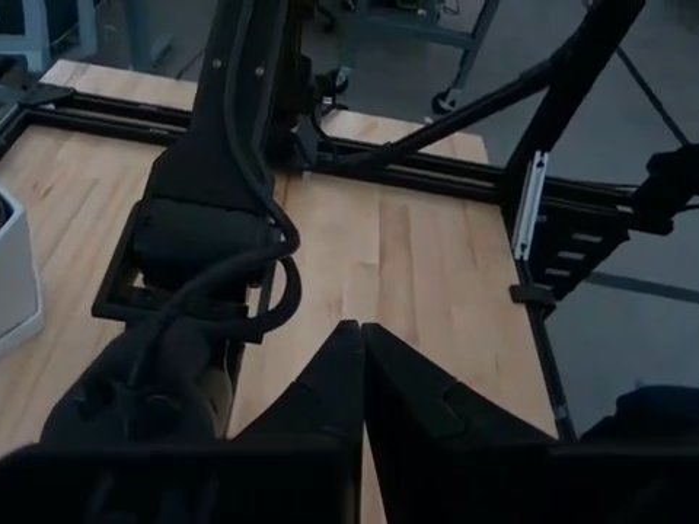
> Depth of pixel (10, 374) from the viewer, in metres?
0.429 m
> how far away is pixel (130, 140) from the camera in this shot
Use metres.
0.693 m
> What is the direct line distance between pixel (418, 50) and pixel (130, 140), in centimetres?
271.1 cm
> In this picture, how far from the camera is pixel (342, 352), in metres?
0.087 m
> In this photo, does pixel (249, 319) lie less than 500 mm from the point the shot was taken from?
yes
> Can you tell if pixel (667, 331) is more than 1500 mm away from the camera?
yes
